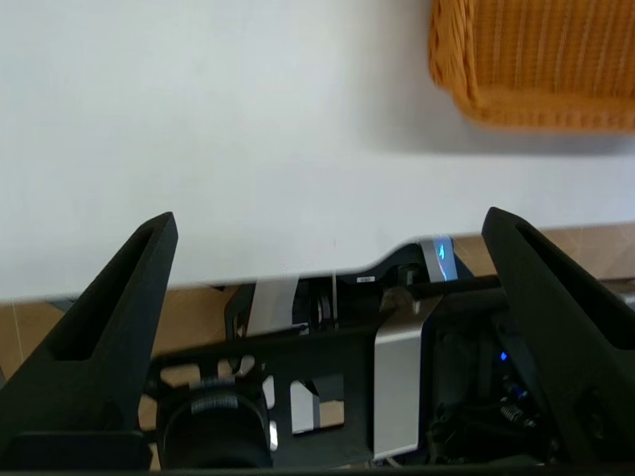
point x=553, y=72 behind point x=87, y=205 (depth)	3.4 inches
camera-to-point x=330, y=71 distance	14.0 inches
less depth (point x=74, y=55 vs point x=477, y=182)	point x=74, y=55
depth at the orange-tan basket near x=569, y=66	16.1 inches
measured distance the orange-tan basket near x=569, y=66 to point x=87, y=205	17.5 inches
